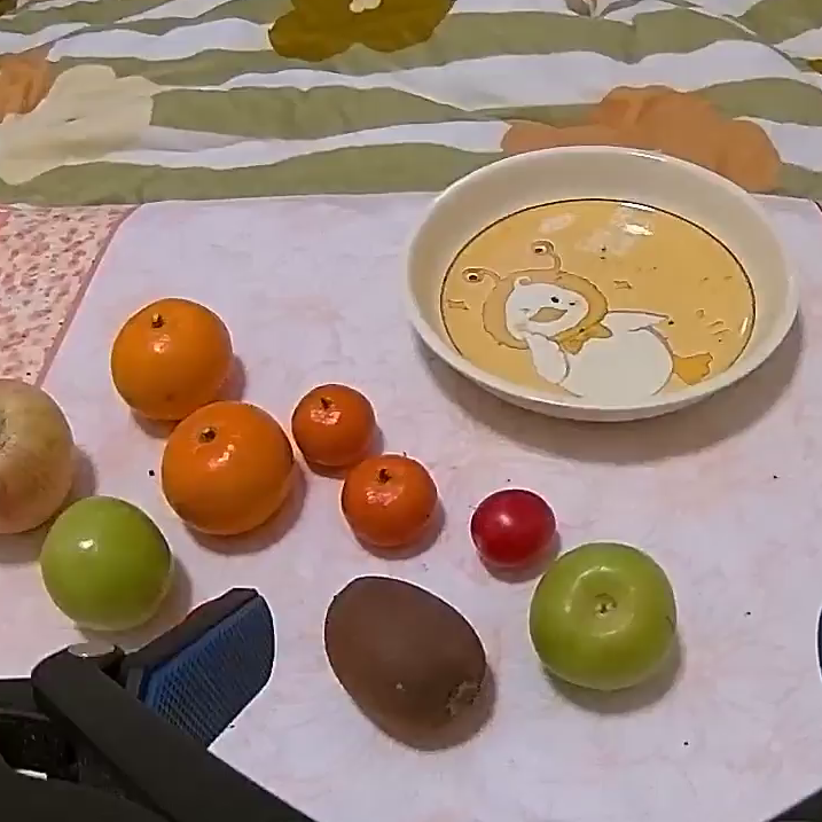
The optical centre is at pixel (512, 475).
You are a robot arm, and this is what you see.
Give three numbers, x, y, z, in centimeters: the position of the brown kiwi relative to the camera, with axes x forward, y right, z up. (28.4, -4.5, -9.2)
